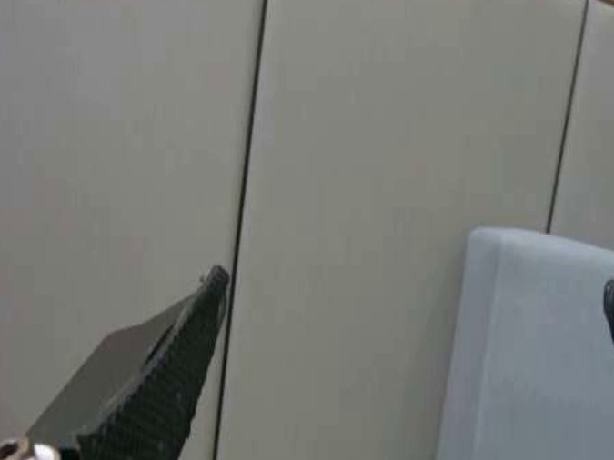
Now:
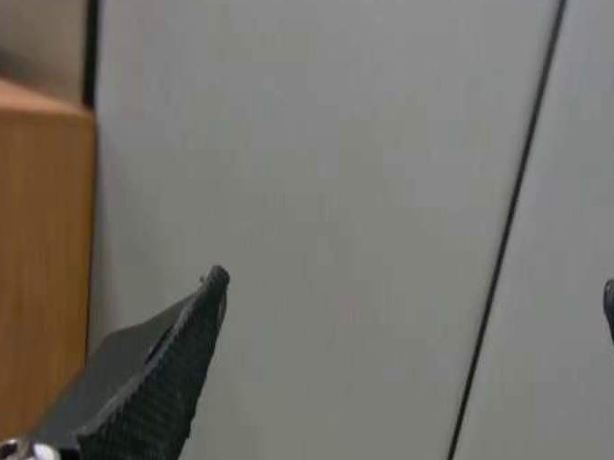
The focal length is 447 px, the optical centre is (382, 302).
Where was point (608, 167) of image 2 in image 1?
[294, 203]
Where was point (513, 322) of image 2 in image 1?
[246, 316]
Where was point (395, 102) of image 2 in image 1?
[139, 170]
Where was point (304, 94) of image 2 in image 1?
[62, 167]
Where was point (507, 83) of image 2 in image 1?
[220, 153]
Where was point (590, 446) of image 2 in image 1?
[311, 393]
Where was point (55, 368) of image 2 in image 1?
out of view
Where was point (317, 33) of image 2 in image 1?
[70, 122]
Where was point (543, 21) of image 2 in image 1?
[239, 112]
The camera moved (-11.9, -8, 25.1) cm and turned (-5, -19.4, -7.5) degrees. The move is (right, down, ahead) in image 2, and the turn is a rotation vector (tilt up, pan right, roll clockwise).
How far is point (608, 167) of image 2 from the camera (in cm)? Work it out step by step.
Match in image 1: (294, 203)
Lens distortion: small, but non-square pixels can throw off triangulation
Estimated depth ≈ 47.9 cm
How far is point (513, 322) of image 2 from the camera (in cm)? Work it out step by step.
Match in image 1: (246, 316)
Lens distortion: small
With the camera's turn undone = (246, 316) rotated by (5, 19.4, 7.5) degrees = (403, 269)
Parallax in x = 403 − 513 = -110 px
Pixels from centre = 403 − 382 = 21 px
Depth = (focal length × move right − pixels from centre × move ahead) ÷ parallax = (447 × (-11.9) − 21 × 25.1) ÷ (-110) = (-5319.3 − 527.1) ÷ (-110) = -5846.4 ÷ (-110) = 53.1 cm
